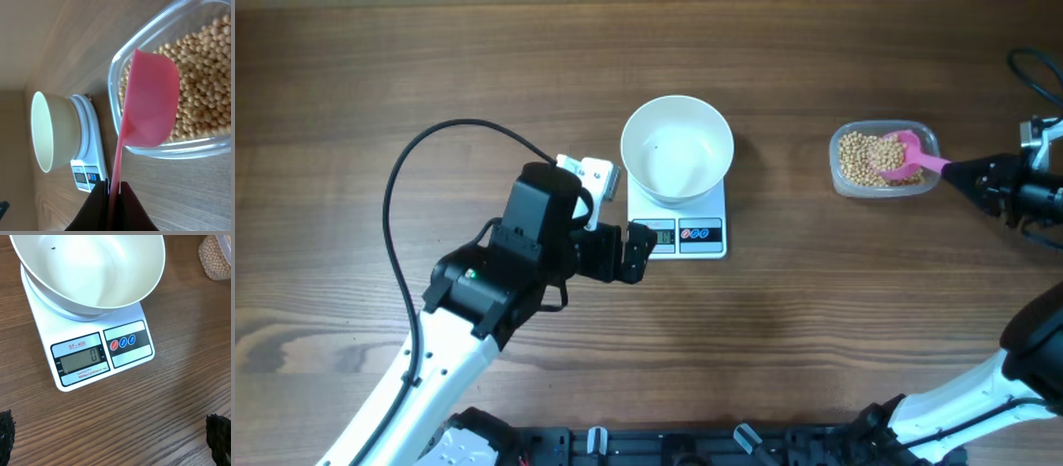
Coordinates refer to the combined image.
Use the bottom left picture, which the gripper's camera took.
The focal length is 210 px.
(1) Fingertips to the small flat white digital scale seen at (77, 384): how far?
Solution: 177 mm, roughly.
